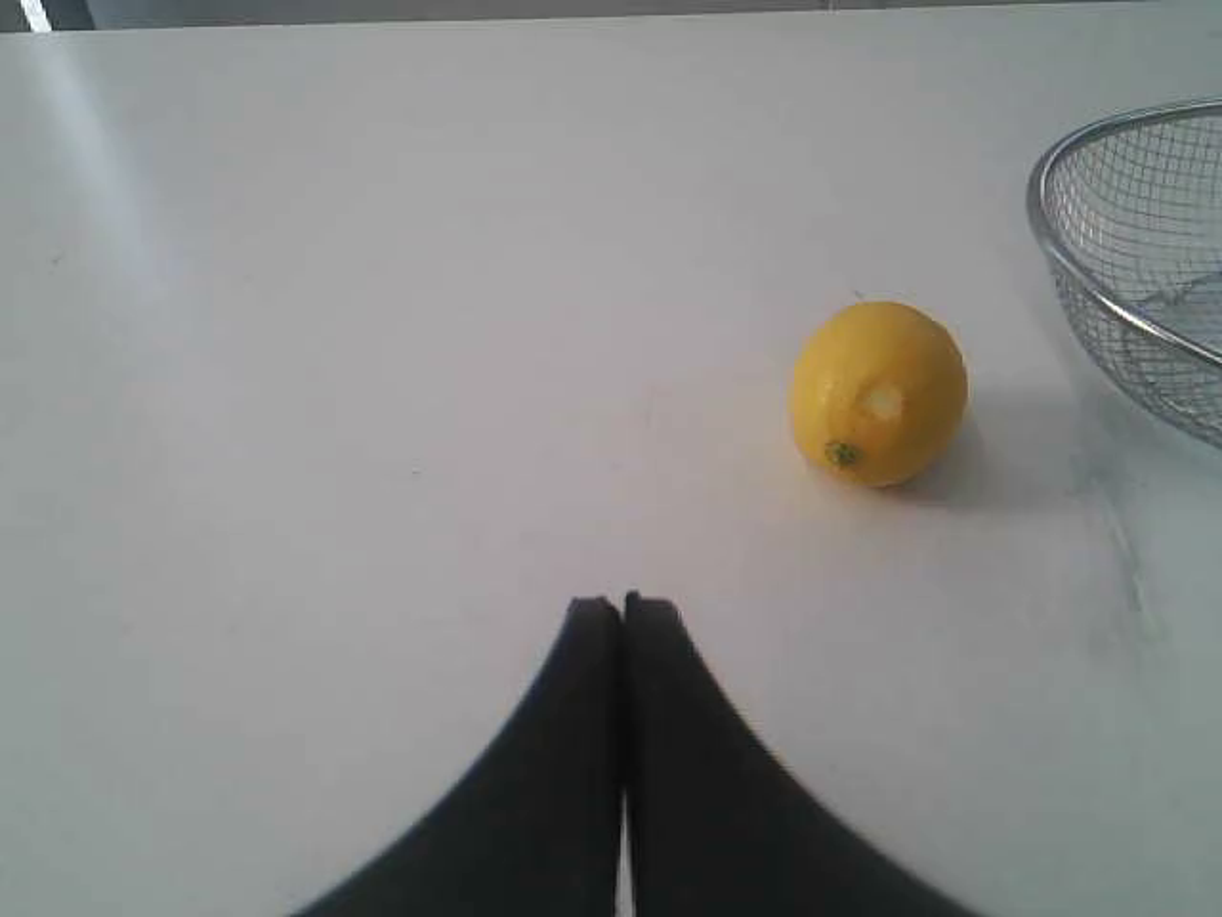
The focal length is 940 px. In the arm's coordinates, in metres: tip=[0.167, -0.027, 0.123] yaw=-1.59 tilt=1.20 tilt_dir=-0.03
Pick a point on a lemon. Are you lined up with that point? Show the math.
Lemon: at (875, 394)
Where the gripper would land if lowered vertically: below the picture
Error right in the picture ≈ 0.081 m
Error up in the picture ≈ 0.150 m
Picture right, in the arm's axes = (cos(yaw), sin(yaw)) = (cos(-1.59), sin(-1.59)) = (-0.019, -1.000)
Picture up, in the arm's axes = (-sin(yaw), cos(yaw)) = (1.000, -0.019)
Move = error right × picture right + error up × picture up = 0.081 × (-0.019, -1.000) + 0.150 × (1.000, -0.019) = (0.148, -0.084) m
New position = tip + move = (0.167, -0.027) + (0.148, -0.084) = (0.315, -0.111) m
Distance to move = √(0.148² + (-0.084)²) = 0.170 m
Lined up (within 0.02 m)? 0.170 ≥ 0.02, so no
